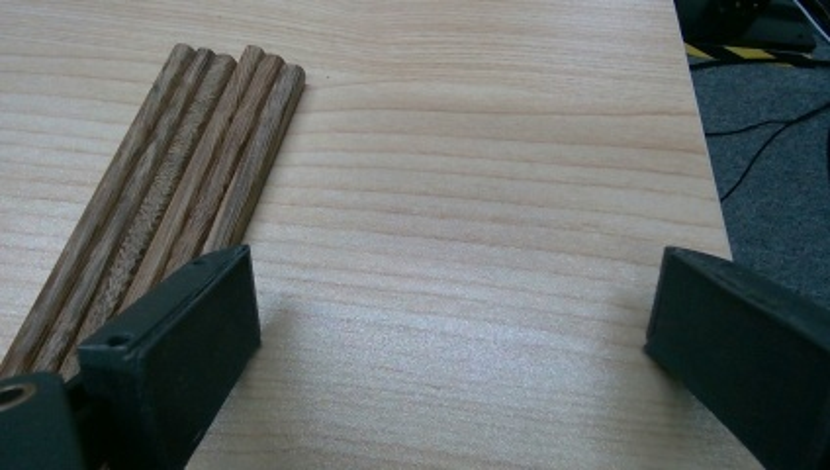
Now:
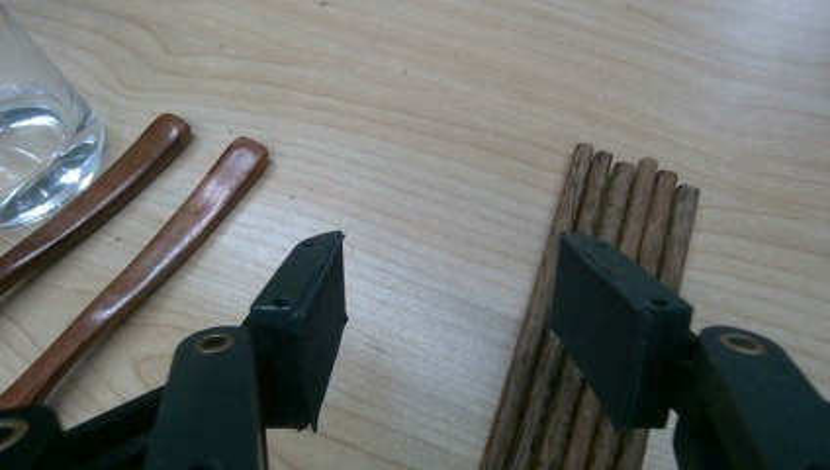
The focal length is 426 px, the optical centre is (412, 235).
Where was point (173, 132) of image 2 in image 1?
out of view
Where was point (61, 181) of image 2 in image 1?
out of view
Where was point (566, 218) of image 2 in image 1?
[138, 125]
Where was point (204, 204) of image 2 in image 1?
out of view
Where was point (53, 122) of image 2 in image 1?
out of view
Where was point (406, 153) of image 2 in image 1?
out of view
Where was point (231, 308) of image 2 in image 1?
out of view
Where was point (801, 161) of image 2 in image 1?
[429, 25]
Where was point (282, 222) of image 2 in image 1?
out of view
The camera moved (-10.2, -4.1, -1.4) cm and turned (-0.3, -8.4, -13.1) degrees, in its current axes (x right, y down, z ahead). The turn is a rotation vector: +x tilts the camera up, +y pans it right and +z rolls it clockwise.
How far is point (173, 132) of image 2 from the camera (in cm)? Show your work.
In image 1: out of view, so can't triangulate
Depth ≈ 16.4 cm
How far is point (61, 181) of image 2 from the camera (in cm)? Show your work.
In image 1: out of view, so can't triangulate
Depth ≈ 15.5 cm
